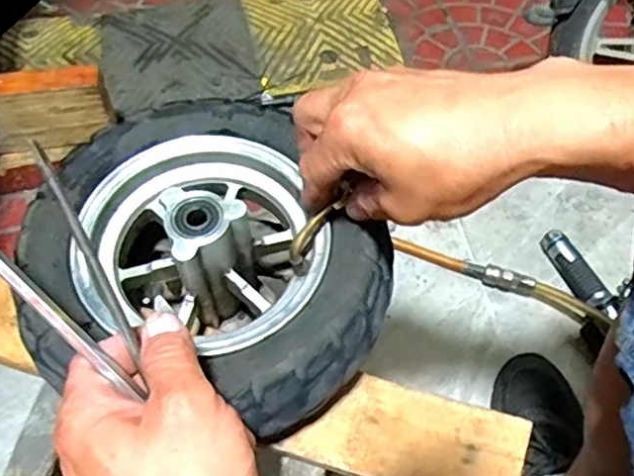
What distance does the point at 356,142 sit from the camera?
0.323 metres

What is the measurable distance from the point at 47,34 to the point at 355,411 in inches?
39.12

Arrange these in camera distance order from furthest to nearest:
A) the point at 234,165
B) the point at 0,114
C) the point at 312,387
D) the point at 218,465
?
the point at 0,114 → the point at 234,165 → the point at 312,387 → the point at 218,465

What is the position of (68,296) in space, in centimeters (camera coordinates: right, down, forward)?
(-14.9, 3.5, 37.9)

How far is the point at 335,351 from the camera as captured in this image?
0.369 metres

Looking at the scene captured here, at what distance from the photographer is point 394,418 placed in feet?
1.385

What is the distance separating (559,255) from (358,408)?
0.524 m

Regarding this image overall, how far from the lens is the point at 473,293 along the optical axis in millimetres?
841

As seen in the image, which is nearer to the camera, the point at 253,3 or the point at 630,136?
the point at 630,136

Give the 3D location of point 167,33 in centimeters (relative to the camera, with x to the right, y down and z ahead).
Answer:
(-26.0, -35.7, 110.7)

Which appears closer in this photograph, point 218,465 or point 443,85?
point 218,465

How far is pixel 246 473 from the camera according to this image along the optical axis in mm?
257

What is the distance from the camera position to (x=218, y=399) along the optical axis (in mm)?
273

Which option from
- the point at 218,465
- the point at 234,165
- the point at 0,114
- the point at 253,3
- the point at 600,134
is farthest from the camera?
the point at 253,3

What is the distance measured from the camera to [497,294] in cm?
83.7

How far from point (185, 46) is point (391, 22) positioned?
0.365 m

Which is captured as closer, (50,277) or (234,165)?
(50,277)

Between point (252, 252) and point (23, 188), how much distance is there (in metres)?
0.633

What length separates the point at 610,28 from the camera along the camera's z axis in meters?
1.137

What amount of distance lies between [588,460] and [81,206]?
43.7cm

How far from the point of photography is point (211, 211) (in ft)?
1.296

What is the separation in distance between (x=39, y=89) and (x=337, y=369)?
26.78 inches

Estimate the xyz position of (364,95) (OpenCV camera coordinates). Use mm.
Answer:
(25, -74, 328)
